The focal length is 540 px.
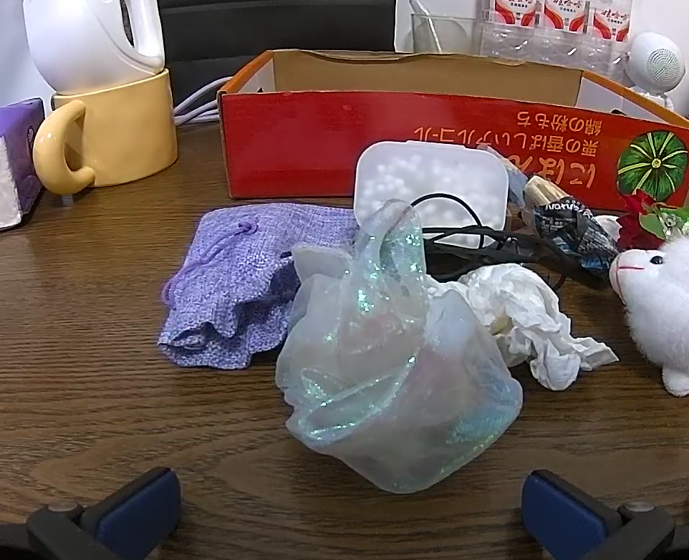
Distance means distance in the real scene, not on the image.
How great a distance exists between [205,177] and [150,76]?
3.70 inches

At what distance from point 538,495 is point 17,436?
0.605 feet

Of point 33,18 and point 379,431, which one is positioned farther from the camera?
point 33,18

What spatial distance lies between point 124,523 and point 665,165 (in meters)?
0.38

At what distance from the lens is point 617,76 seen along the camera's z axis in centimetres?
59.2

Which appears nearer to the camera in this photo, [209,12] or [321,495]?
[321,495]

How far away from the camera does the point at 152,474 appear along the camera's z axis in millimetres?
130

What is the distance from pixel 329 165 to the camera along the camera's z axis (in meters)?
0.34

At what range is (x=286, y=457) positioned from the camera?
0.17m

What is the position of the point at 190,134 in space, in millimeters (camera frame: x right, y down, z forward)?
(-146, -142, 487)

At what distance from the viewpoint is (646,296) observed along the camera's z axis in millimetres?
203

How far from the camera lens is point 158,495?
0.12m

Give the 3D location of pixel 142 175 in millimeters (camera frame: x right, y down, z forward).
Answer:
(-155, -84, 388)

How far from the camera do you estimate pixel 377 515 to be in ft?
0.51

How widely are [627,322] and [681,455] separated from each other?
0.273 feet

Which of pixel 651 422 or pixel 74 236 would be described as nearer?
pixel 651 422

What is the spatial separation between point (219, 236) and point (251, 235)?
0.049 ft

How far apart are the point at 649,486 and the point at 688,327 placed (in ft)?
0.24

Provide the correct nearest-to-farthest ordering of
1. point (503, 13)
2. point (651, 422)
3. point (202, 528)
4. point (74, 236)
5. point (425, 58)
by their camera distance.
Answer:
point (202, 528), point (651, 422), point (74, 236), point (425, 58), point (503, 13)

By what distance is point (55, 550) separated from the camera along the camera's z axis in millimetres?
70

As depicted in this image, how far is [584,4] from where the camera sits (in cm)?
54.0

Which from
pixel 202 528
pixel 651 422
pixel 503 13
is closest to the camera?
pixel 202 528

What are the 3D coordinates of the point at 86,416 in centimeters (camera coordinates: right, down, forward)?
(-9.9, 4.9, 18.2)
